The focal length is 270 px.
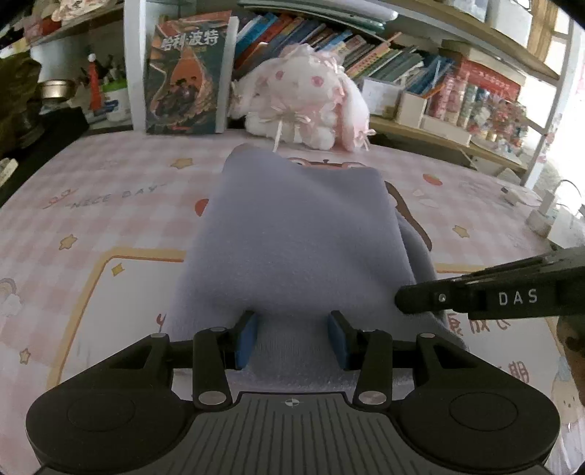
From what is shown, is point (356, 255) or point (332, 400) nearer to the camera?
point (332, 400)

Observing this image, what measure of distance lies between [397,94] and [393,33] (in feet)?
0.520

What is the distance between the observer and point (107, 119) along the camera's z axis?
0.491m

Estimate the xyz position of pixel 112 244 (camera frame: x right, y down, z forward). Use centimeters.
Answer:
(-18.6, -0.8, 23.6)

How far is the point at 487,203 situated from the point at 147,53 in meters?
0.680

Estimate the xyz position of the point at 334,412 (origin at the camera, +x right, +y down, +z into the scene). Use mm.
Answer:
(10, 38, 56)

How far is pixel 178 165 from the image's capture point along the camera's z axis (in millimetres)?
354

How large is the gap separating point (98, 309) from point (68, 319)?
3.3cm

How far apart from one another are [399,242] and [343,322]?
9.7 centimetres

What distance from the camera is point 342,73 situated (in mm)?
362

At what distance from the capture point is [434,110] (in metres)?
0.477

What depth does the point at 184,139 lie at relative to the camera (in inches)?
16.54

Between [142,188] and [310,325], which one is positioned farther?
[142,188]

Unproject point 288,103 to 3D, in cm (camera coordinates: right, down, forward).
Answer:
(-0.8, -22.9, 37.8)

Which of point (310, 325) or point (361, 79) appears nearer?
point (310, 325)

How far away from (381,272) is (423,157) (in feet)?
1.371

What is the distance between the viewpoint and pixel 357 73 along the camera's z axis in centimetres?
46.1

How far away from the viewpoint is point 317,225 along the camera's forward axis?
7.44 inches

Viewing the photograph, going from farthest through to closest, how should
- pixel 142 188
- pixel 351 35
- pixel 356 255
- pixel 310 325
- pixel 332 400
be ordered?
pixel 351 35
pixel 142 188
pixel 356 255
pixel 310 325
pixel 332 400

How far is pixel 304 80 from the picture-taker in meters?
0.350

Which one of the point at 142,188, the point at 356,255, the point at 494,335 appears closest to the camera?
the point at 356,255

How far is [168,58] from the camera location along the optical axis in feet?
1.174

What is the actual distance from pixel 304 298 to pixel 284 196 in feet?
0.297
